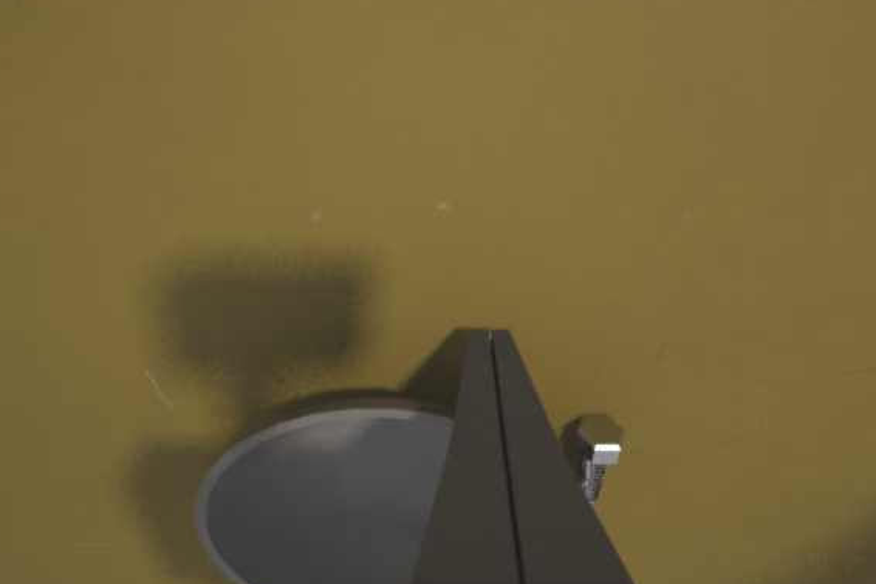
### How far forward of the tool tip is the point at x=136, y=307, along the tool axis? Tell me briefly.
Roughly 0.8cm ahead of the tips.

### How far do I need to slide sideways to line up with the bolt? Tell me briefly.
3.2cm to the right, approximately.

### Along the gripper frame's vertical axis, how far is the bowl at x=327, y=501 from where the gripper points? Tell me briefly.
The bowl is 7.2cm down.

### What lateral offset separates the bowl from the gripper's fingertips? Tell me briefly.
Roughly 5.0cm to the left.

### The point at x=136, y=307 is the target. How far do I shift sideways and vertically to align? Tell me briefly.
Adjust 9.2cm to the left and 0.5cm up.

### Tell me how much farther the gripper must advance to line up with the bowl. Tell me briefly.
Roughly 0.6cm.

### tcp to the point at x=181, y=92 along the approach axis, how far
Tell me briefly.
0.7cm ahead.

